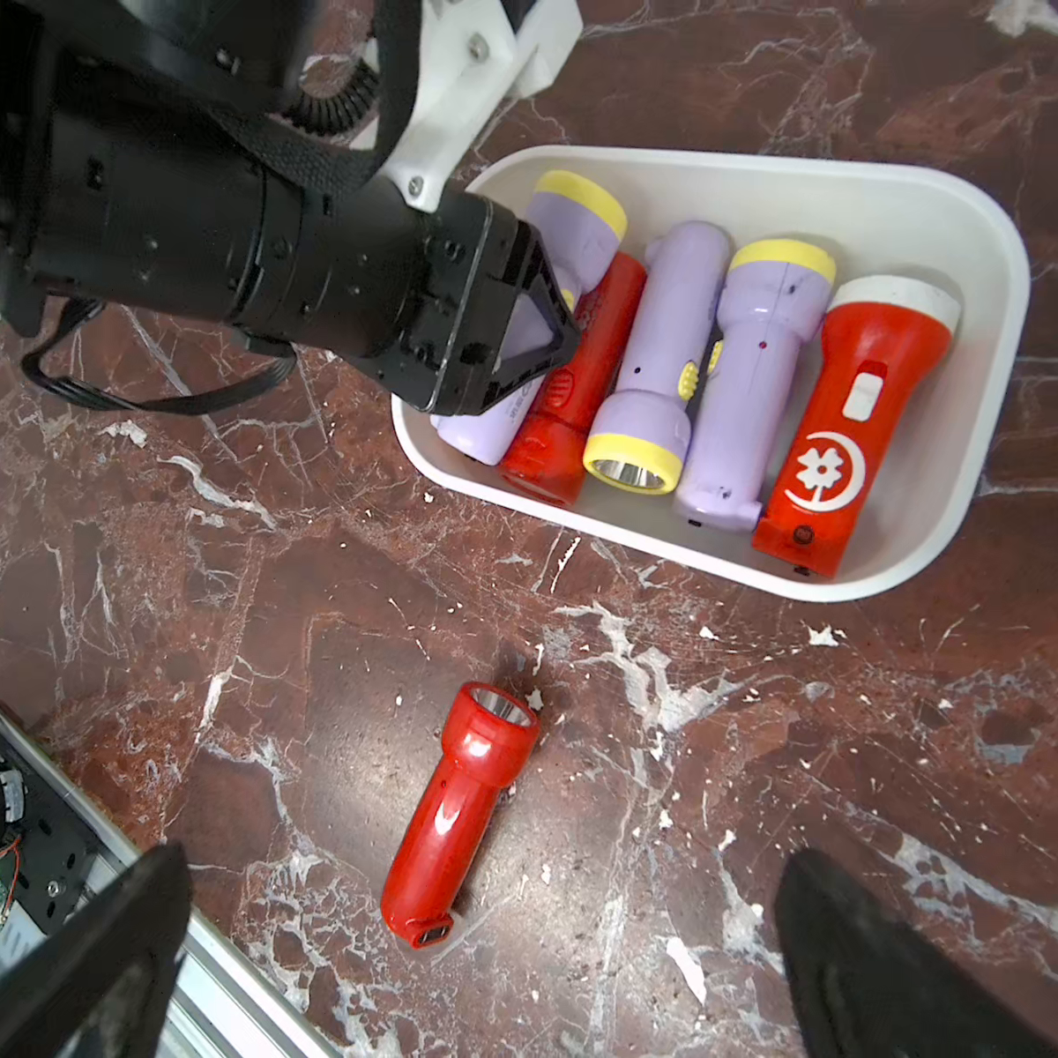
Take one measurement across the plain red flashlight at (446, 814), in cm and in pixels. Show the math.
Actual size ≈ 3.6 cm
Opposite edges: (419, 802), (485, 831)
Apparent size = √((485 − 419)² + (831 − 802)²) = 72 px
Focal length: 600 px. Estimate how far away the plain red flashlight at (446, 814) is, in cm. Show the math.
Depth = focal length × actual size ÷ apparent size = 600 × 3.6 ÷ 72 = 30.0 cm
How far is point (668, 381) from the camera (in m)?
0.274
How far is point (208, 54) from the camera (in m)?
0.121
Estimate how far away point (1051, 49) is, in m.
0.275
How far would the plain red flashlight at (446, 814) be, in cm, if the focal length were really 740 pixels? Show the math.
Depth = focal length × actual size ÷ apparent size = 740 × 3.6 ÷ 72 = 37.0 cm
